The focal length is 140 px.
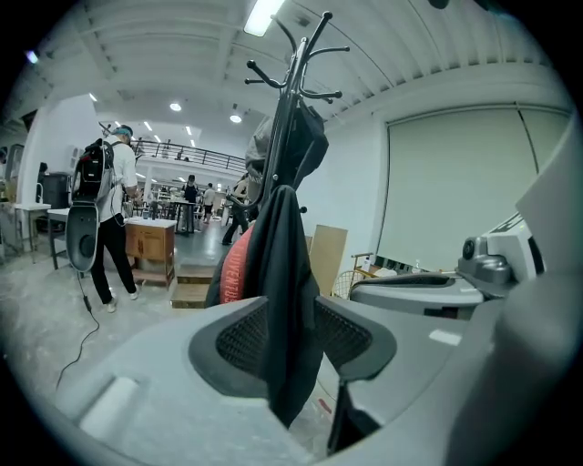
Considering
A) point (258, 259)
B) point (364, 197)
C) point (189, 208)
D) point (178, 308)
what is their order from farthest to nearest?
point (189, 208), point (364, 197), point (178, 308), point (258, 259)

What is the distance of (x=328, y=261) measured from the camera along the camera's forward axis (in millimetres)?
2032

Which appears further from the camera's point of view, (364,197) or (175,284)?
(364,197)

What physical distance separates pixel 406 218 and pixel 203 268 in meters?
2.602

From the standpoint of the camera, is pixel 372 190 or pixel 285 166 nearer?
pixel 285 166

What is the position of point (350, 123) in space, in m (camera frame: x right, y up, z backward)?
(0.958, 1.738, -1.787)

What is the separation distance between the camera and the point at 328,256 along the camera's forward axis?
204.8cm

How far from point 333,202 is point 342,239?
2.028 feet

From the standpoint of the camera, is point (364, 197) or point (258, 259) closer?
point (258, 259)

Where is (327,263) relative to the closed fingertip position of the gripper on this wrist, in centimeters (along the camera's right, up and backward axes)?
(55.5, -45.3, -193.7)

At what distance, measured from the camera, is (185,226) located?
2762 millimetres

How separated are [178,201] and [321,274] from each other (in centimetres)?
308.3

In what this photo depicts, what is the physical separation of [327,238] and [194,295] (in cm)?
190.0

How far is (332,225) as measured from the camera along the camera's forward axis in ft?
6.791

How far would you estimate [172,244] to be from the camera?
4.495 ft

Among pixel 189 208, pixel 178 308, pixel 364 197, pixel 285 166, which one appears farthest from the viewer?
pixel 189 208

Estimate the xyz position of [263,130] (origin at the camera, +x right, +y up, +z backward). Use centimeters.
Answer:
(-7.5, 27.9, -33.0)

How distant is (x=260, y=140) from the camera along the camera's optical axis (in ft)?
1.092

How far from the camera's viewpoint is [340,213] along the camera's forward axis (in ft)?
6.446

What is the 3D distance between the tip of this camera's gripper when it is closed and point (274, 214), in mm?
100

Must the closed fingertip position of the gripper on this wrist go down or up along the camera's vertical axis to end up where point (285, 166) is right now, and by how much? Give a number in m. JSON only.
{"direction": "up", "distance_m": 0.200}

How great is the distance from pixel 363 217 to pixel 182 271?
92.97 inches

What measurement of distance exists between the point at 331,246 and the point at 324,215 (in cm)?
53.6

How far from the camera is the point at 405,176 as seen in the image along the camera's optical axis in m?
1.333

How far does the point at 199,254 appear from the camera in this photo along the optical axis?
190.0 cm

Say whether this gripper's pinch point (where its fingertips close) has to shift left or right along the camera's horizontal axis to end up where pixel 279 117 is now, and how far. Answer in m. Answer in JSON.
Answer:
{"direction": "left", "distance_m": 0.037}

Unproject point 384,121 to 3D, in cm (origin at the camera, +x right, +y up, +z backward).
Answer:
(134.2, 156.5, -142.5)
